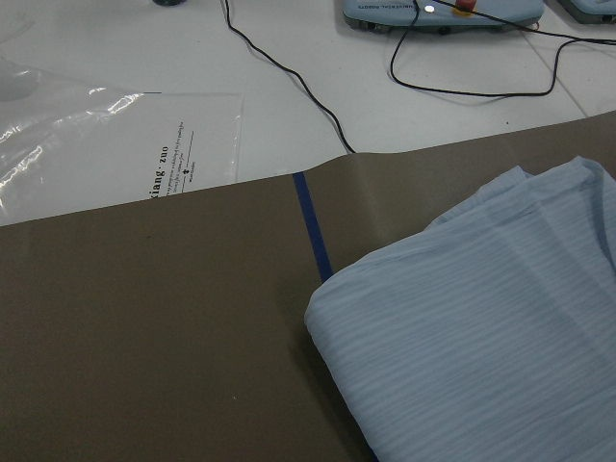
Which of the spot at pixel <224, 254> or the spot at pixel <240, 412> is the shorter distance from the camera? Going with the spot at pixel <240, 412>.
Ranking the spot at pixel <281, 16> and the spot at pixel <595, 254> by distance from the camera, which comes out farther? The farther one is the spot at pixel <281, 16>.
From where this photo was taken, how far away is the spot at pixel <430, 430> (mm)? Approximately 289 mm.
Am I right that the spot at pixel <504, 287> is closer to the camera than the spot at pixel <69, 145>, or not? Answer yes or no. yes
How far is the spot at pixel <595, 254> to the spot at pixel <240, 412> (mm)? Just about 301 mm.
